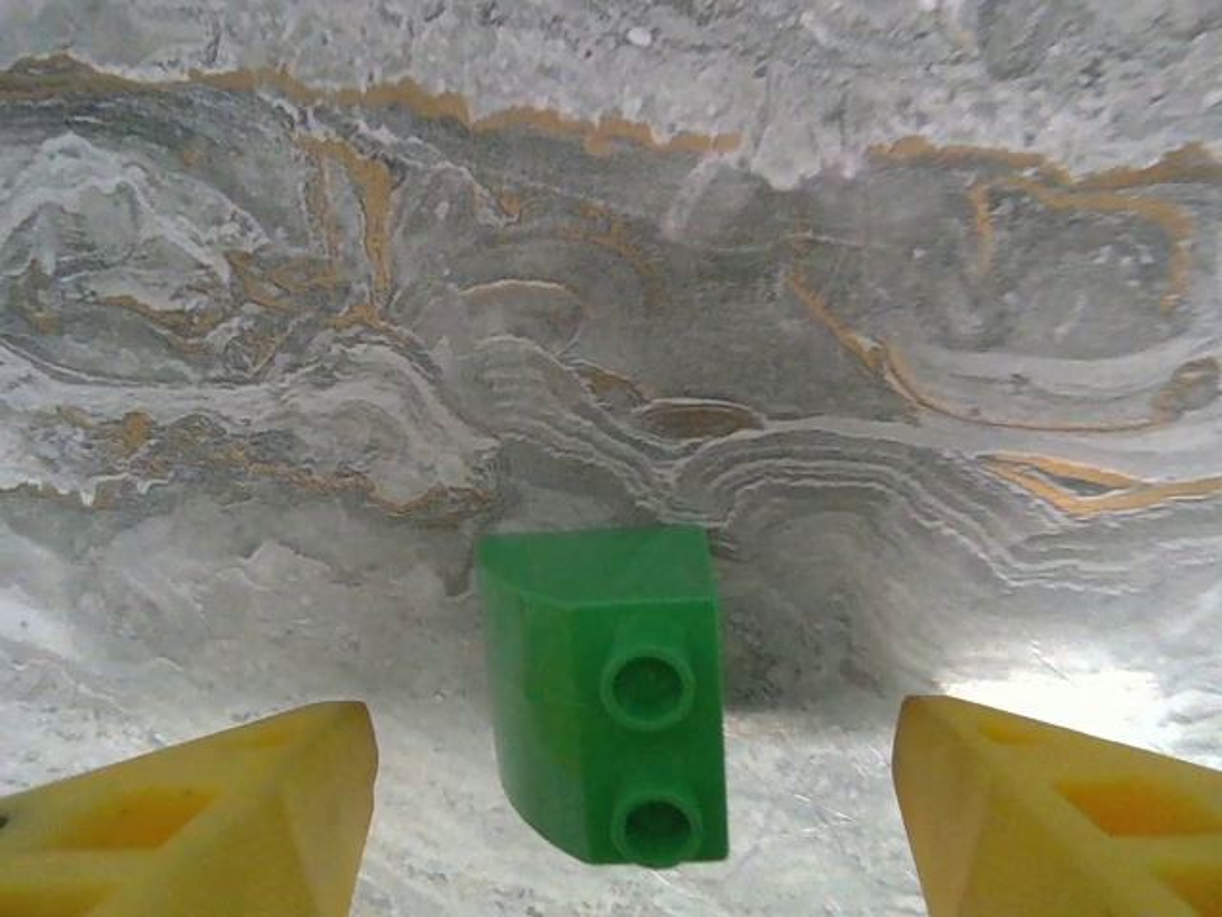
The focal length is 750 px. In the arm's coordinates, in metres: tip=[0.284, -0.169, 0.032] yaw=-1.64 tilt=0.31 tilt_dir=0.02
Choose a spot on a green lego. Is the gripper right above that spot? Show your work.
Green lego: at (600, 619)
Spot straight below the gripper: (630, 741)
Gap right in the picture ≈ -0.002 m
Gap up in the picture ≈ 0.020 m
Picture right, in the arm's axes = (cos(yaw), sin(yaw)) = (cos(-1.64), sin(-1.64)) = (-0.069, -0.998)
Picture up, in the arm's axes = (-sin(yaw), cos(yaw)) = (0.998, -0.069)
Move = gap right × picture right + gap up × picture up = -0.002 × (-0.069, -0.998) + 0.020 × (0.998, -0.069) = (0.020, 0.001) m
New position = tip + move = (0.284, -0.169) + (0.020, 0.001) = (0.304, -0.168) m
Length of the move = √(0.020² + 0.001²) = 0.02002 m
Lined up (within 0.02 m)? 0.02002 ≥ 0.02, so no
